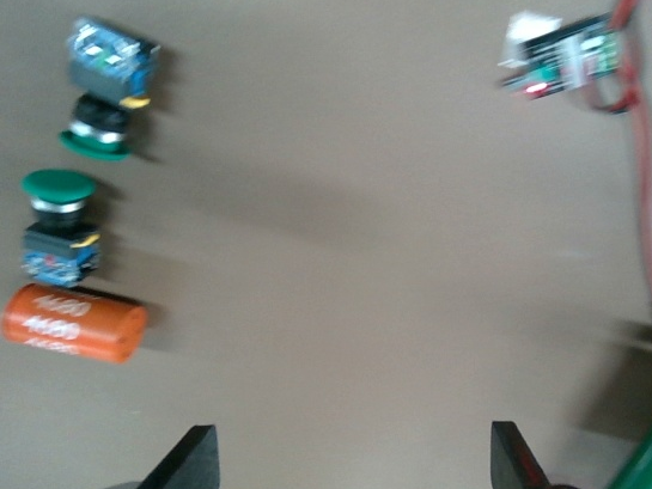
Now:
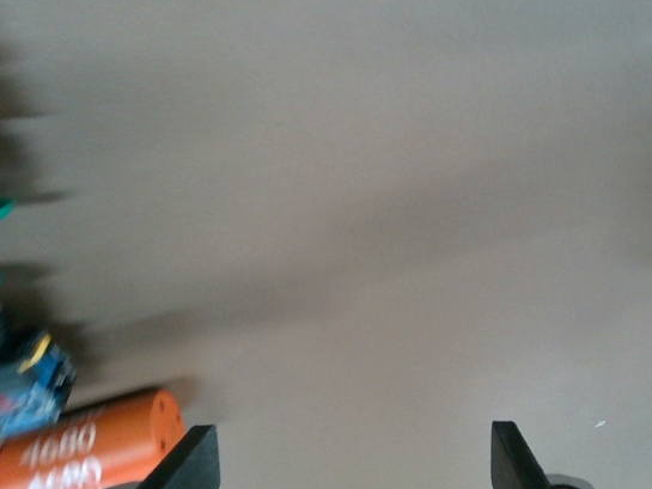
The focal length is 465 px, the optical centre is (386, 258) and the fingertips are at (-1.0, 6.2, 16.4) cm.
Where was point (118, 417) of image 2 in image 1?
[105, 307]
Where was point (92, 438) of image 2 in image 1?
[83, 311]
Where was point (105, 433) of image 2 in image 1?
[92, 312]
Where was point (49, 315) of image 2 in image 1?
[106, 223]
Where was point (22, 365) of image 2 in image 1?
[74, 244]
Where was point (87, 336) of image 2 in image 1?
[119, 248]
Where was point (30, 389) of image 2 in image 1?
[69, 260]
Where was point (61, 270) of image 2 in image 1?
[130, 201]
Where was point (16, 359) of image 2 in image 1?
[72, 238]
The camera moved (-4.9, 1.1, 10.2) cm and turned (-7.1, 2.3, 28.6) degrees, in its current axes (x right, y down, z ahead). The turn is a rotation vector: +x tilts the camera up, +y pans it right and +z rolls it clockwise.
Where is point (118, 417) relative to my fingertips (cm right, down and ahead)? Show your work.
Match in image 1: (105, 307)
Lens distortion: small
Without the rotation = (105, 307) rotated by (7.1, -2.3, -28.6) degrees = (131, 385)
Disparity in y = 385 - 417 = -32 px
Pixels from centre = 385 - 258 = 127 px
Depth = (focal length * move down - pixels from centre * move ahead) / disparity = (465 * 1.1 - 127 * 10.2) / (-32) = (511.5 - 1295.4) / (-32) = -783.9 / (-32) = 24.5 cm
Right of the camera ≈ -14.3 cm
Down from the camera ≈ 8.5 cm
From the fingertips = (right, down, depth) - fingertips = (-14.3, 8.5, 24.5) - (-1.0, 6.2, 16.4) = (-13.3, 2.3, 8.1) cm
Would the fingertips close on that exact spot? no
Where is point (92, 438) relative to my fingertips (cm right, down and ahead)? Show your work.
Match in image 1: (83, 311)
Lens distortion: small
Without the rotation = (83, 311) rotated by (7.1, -2.3, -28.6) degrees = (114, 399)
Disparity in y = 399 - 438 = -39 px
Pixels from centre = 399 - 258 = 141 px
Depth = (focal length * move down - pixels from centre * move ahead) / disparity = (465 * 1.1 - 141 * 10.2) / (-39) = (511.5 - 1438.2) / (-39) = -926.7 / (-39) = 23.8 cm
Right of the camera ≈ -15.2 cm
Down from the camera ≈ 9.3 cm
From the fingertips = (right, down, depth) - fingertips = (-15.2, 9.3, 23.8) - (-1.0, 6.2, 16.4) = (-14.2, 3.1, 7.4) cm
Would the fingertips close on that exact spot? no
